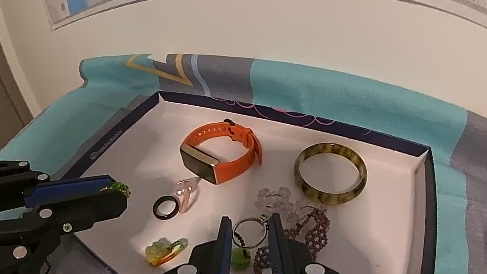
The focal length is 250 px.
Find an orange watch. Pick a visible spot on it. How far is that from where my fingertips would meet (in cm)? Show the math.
Where the fingertips would meet: pixel (250, 231), depth ≈ 12.9 cm
Orange watch: pixel (200, 162), depth ≈ 19.8 cm
Forward = object depth - fingertip depth = 19.8 - 12.9 = 6.9 cm
Right of the fingertips ≈ -4.0 cm
Down from the fingertips ≈ -3.6 cm
Straight-line distance = √(forward² + right² + down²) = √(6.9² + (-4.0)² + (-3.6)²) = 8.8 cm
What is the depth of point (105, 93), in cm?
38.6
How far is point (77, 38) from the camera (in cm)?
43.7
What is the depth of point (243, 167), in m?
0.21
